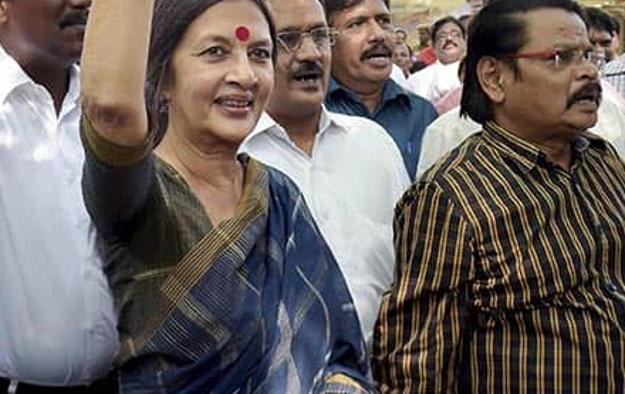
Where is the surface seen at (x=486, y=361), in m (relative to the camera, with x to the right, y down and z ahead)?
(0.39, 0.37, 2.82)

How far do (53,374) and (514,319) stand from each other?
104 cm

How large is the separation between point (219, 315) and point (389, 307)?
2.27 ft

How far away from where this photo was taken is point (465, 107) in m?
3.23

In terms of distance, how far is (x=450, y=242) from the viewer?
2802 mm

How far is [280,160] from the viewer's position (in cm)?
336

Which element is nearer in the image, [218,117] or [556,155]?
[218,117]

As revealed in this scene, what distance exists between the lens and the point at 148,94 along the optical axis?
8.15 feet

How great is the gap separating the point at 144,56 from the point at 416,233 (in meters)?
1.01

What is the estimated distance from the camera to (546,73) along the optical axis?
302cm

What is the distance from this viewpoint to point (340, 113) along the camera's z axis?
167 inches

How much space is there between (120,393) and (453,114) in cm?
173

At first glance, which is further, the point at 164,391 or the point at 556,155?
the point at 556,155

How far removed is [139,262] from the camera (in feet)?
7.57

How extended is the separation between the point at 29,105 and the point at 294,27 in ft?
2.91

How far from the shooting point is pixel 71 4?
302 cm

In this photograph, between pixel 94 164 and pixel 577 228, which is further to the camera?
pixel 577 228

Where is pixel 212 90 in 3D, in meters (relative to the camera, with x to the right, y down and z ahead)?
(-0.20, -0.21, 2.42)

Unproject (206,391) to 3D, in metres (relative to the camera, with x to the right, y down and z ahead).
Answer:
(-0.20, 0.36, 2.30)

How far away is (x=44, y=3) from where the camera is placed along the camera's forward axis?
302 centimetres

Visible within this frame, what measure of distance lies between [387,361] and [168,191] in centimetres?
79
